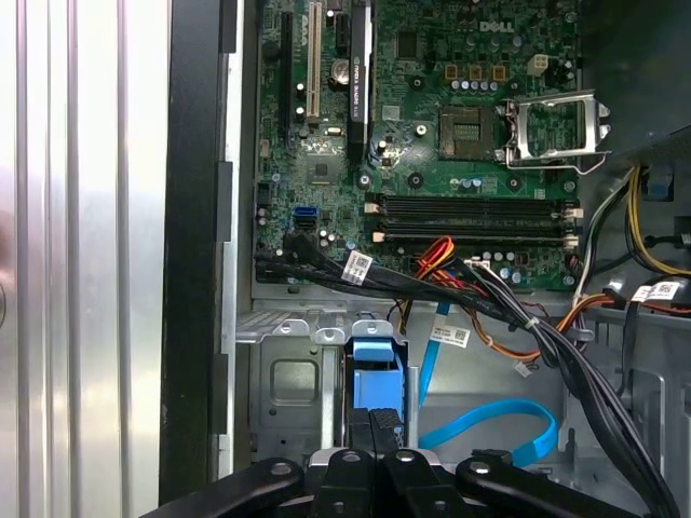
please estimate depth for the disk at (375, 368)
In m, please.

Roughly 0.184 meters from the viewpoint.

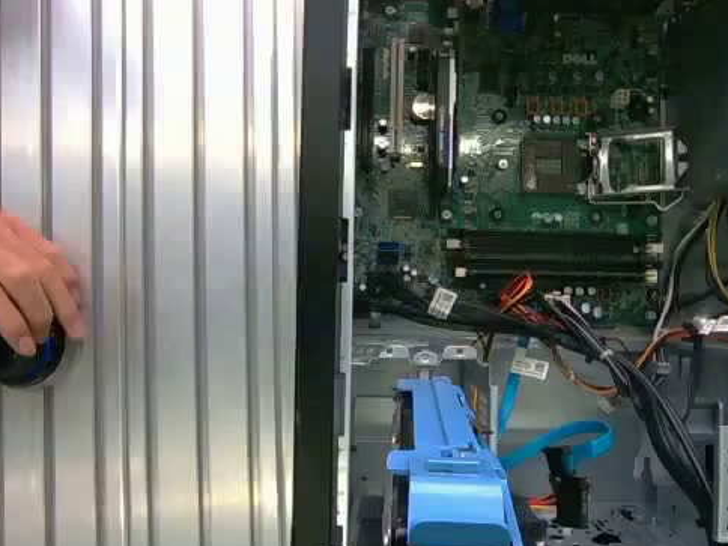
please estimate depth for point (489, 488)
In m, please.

Roughly 0.110 meters from the viewpoint.

